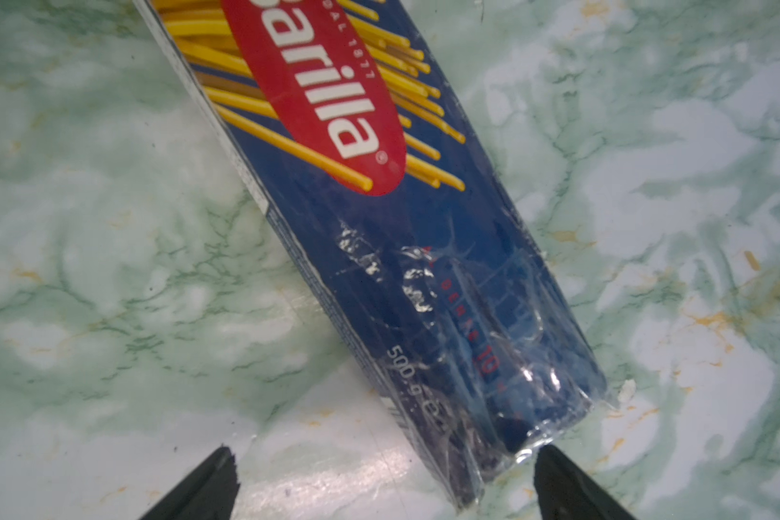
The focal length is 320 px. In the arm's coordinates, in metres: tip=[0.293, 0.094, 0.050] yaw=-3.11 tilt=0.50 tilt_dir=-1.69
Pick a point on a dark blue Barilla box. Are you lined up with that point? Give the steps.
Dark blue Barilla box: at (347, 199)
Spot straight below the gripper: (373, 412)
Gap right in the picture ≈ -0.010 m
Gap up in the picture ≈ 0.071 m
Picture right, in the arm's axes = (cos(yaw), sin(yaw)) = (cos(-3.11), sin(-3.11)) = (-1.000, -0.032)
Picture up, in the arm's axes = (-sin(yaw), cos(yaw)) = (0.032, -1.000)
Move = gap right × picture right + gap up × picture up = -0.010 × (-1.000, -0.032) + 0.071 × (0.032, -1.000) = (0.012, -0.071) m
New position = tip + move = (0.293, 0.094) + (0.012, -0.071) = (0.305, 0.023) m
Distance to move = √(0.012² + (-0.071)²) = 0.072 m
Lined up (within 0.02 m)? 0.072 ≥ 0.02, so no
